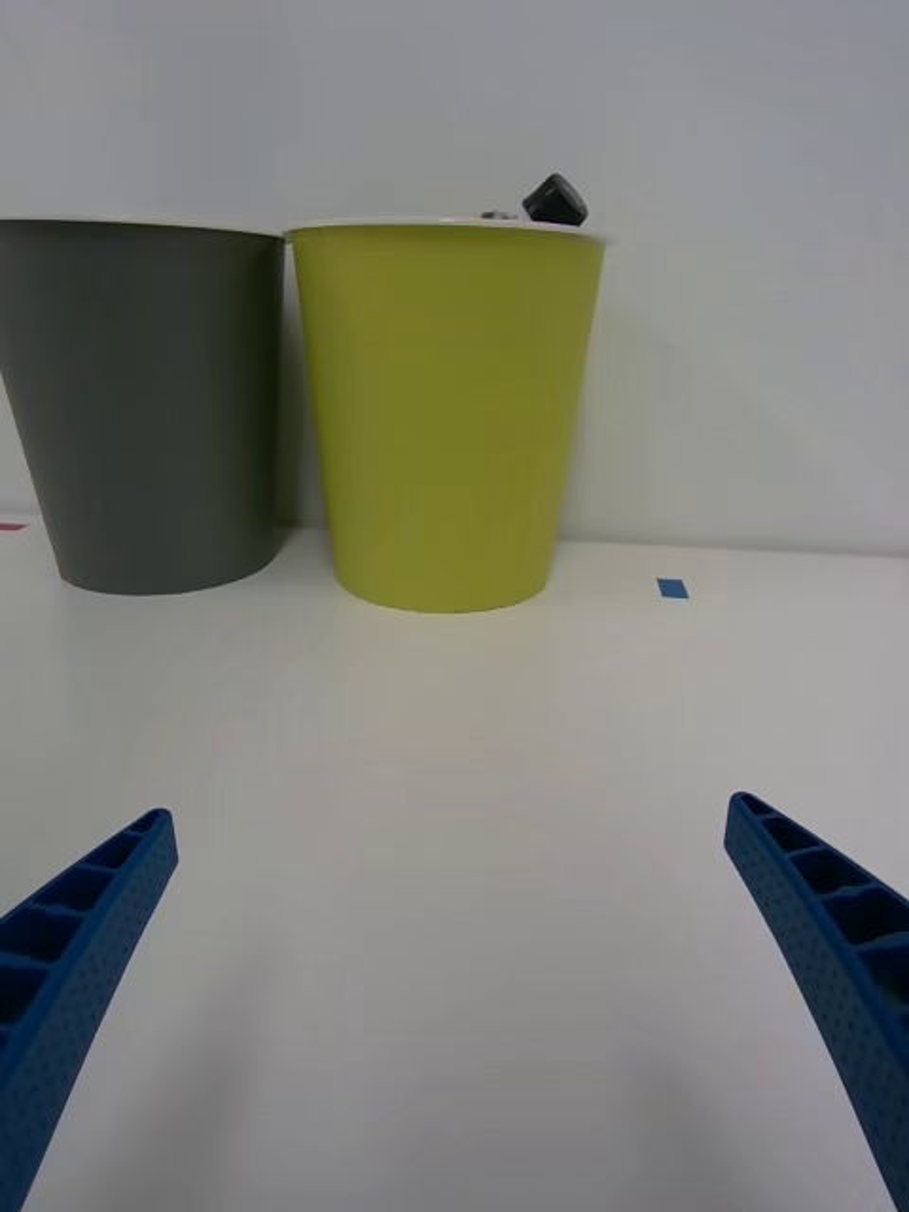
> The black cap: how wide?
25 mm.
